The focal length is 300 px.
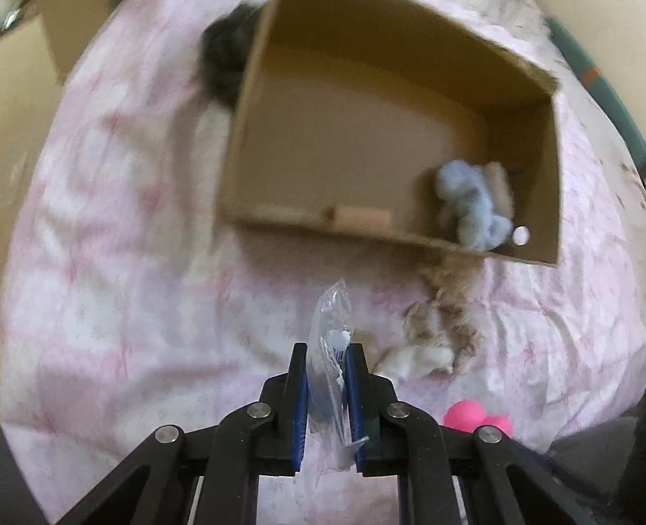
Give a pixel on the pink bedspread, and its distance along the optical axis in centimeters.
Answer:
[135,283], 17.4 centimeters

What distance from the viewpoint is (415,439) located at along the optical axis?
6.5 centimetres

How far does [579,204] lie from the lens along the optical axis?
39.7cm

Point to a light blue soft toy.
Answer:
(470,204)

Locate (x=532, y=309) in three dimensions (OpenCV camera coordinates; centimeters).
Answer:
(26.3, 5.6, 30.9)

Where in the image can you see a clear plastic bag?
(331, 332)

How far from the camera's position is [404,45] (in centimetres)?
21.2

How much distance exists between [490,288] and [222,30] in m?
0.396

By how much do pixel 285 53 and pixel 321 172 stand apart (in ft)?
0.409

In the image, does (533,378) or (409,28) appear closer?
(409,28)

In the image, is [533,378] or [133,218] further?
[533,378]

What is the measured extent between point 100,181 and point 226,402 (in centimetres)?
19.4

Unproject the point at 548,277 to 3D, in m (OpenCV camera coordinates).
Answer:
(0.308, 0.017, 0.329)

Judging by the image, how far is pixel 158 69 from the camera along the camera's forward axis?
0.697 feet

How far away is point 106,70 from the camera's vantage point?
20.9 centimetres

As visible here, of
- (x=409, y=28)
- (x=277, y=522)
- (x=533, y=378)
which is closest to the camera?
(x=277, y=522)

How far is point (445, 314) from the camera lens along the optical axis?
9.85 inches

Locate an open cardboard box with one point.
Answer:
(252,87)

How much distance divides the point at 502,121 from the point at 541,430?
0.370 m

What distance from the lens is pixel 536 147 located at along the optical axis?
0.793ft

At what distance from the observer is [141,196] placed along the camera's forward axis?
0.197 m
